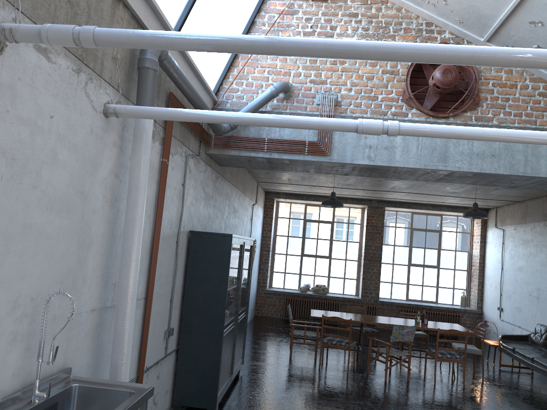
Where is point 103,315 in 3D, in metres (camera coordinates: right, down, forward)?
(-1.37, 0.89, 3.83)

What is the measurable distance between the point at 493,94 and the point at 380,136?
1.70 meters

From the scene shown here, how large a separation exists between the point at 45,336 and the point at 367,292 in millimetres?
12448

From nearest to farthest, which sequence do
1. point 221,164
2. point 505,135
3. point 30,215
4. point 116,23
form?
point 30,215, point 505,135, point 116,23, point 221,164

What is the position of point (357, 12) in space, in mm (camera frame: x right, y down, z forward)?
(1222, -2804, 6878)

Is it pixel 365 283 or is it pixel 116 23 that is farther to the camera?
pixel 365 283

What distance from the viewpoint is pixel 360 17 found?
6.86m

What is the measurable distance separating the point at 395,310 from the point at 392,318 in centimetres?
472

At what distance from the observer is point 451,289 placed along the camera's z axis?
15.1 meters

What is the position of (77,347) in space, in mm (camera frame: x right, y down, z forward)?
(-1422, 1035, 3431)

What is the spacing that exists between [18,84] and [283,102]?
4.63 m

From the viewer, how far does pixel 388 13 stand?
269 inches

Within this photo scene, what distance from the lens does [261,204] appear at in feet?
46.5

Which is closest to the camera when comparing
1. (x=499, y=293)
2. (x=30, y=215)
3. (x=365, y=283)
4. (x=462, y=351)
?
(x=30, y=215)

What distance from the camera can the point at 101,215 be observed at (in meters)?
3.66

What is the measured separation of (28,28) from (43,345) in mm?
1776

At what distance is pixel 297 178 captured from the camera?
11.7 meters

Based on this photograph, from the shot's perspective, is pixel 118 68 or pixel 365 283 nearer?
pixel 118 68

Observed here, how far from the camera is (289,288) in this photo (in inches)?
610

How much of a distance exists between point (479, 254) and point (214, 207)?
392 inches

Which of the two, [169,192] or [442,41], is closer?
[169,192]

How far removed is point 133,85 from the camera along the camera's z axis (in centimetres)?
407

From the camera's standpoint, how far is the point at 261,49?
2.18 meters
